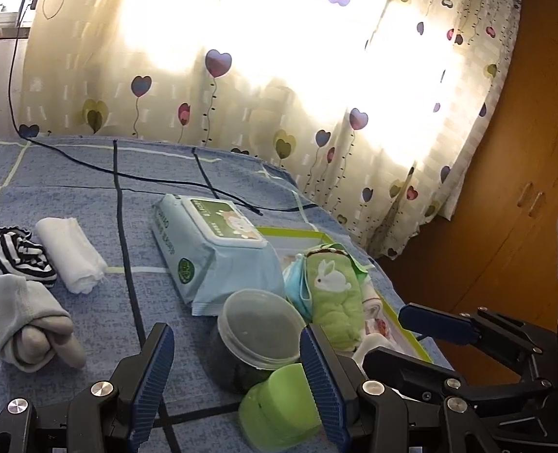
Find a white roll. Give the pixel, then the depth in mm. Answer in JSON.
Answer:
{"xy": [74, 254], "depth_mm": 220}

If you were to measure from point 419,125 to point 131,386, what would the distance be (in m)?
1.038

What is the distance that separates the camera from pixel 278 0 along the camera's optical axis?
0.539m

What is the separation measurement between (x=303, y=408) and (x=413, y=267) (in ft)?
3.483

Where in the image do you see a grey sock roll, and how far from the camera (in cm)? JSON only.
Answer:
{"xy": [30, 323], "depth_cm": 13.5}

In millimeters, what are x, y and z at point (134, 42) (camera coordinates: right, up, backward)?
(-252, 358, -437)

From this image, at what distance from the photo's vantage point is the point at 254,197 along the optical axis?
1.802 feet

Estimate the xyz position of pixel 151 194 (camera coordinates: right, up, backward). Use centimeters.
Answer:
(-17.7, 4.8, -39.1)

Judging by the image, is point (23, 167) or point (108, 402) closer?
point (108, 402)

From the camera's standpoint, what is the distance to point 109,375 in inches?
6.68

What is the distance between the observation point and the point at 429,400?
0.351 feet

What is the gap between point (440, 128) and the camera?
88.1 centimetres

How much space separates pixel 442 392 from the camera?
0.104 m

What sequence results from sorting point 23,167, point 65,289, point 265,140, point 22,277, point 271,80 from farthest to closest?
point 265,140 > point 271,80 > point 23,167 > point 65,289 > point 22,277

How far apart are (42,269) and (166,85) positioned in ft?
1.566

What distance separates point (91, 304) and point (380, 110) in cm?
86.5

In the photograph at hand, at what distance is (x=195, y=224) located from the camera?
273 mm

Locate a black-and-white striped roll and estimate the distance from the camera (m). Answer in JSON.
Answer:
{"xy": [7, 261], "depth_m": 0.146}

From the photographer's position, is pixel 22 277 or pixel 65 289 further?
pixel 65 289

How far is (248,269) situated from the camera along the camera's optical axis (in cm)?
26.4
